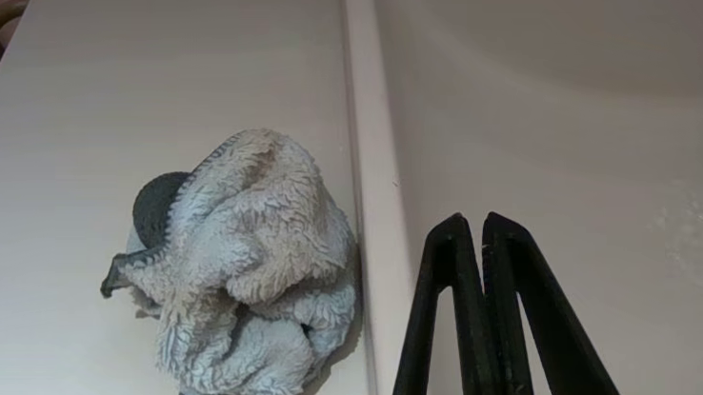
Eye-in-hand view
the towel at (244,269) range from camera	8.4 in
distance from camera to the counter at (49,149)	15.5 in
which nearer the spot at (43,42) vs the spot at (502,87)	the spot at (502,87)
foreground pick, the spot at (59,13) vs the spot at (398,215)	the spot at (398,215)
estimated 3D distance, the towel at (244,269) to the counter at (49,149)	9.2 in
